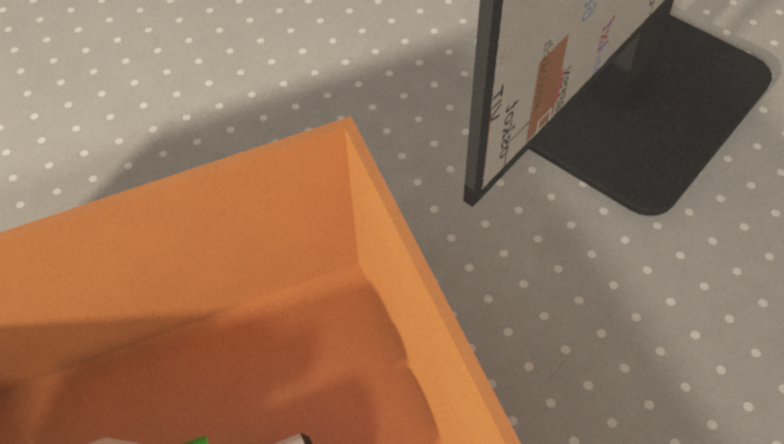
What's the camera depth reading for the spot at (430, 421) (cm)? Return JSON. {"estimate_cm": 60.7}
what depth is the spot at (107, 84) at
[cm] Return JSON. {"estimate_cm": 80.1}
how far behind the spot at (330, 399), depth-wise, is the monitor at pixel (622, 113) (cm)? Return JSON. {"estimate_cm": 13.6}
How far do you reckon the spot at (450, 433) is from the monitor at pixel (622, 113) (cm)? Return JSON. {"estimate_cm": 35.0}
